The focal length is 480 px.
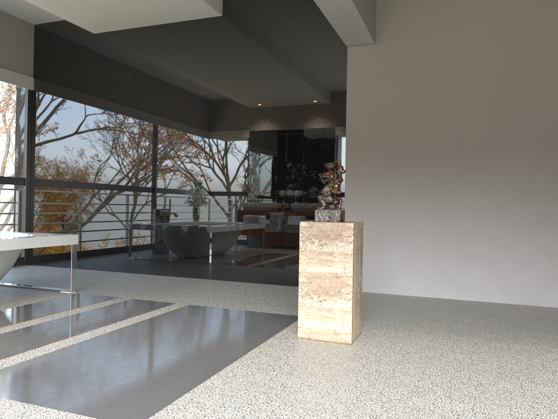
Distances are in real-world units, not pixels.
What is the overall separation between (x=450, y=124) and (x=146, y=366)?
3261 millimetres

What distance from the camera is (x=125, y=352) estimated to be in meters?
2.55

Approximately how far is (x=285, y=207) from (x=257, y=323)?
1.78m

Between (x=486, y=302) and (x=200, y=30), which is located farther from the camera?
(x=200, y=30)

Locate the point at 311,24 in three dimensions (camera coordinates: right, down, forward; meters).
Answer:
(0.32, -1.77, 4.74)

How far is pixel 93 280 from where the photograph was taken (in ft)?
16.1

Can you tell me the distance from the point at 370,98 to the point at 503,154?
127 centimetres

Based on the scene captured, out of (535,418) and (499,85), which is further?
(499,85)

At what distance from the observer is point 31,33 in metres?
6.01

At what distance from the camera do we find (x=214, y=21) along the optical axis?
16.8ft

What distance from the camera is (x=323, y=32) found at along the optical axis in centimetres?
469

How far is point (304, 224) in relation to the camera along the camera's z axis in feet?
9.43

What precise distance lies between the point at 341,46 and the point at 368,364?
321 centimetres

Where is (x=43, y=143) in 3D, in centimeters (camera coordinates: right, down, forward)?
(-290, -75, 596)

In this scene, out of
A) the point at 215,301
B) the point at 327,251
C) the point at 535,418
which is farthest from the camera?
the point at 215,301

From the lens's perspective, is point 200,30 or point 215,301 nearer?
point 215,301

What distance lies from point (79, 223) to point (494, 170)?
4540 mm

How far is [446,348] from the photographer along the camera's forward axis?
8.97 ft

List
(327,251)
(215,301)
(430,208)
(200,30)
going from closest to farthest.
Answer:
(327,251)
(215,301)
(430,208)
(200,30)

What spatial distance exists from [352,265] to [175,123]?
3.20 m

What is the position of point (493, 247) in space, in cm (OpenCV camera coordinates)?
(183, 37, 413)

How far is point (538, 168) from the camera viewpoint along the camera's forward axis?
402cm

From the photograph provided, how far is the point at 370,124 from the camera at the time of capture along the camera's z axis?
4522 millimetres
